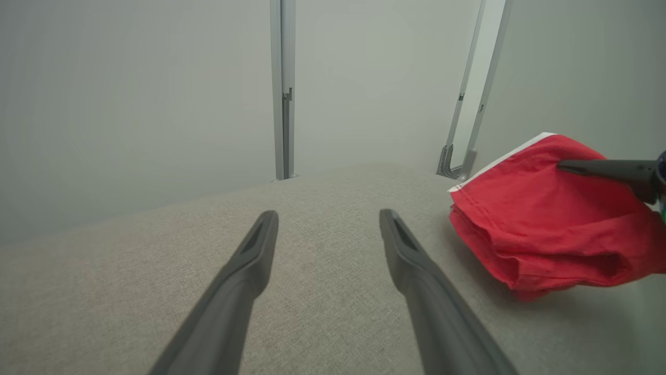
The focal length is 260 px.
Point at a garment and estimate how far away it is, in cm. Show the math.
Pixel: (530, 229)
Edges: (512, 151), (597, 286)
Apparent span = √((597 - 512)² + (286 - 151)²) = 160 px
Actual span ≈ 15.2 cm
Depth = focal length × actual span / apparent span = 260 × 15.2 / 160 = 24.7 cm
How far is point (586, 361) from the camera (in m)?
0.19
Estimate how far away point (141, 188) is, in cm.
56.3
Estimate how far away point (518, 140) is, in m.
1.10
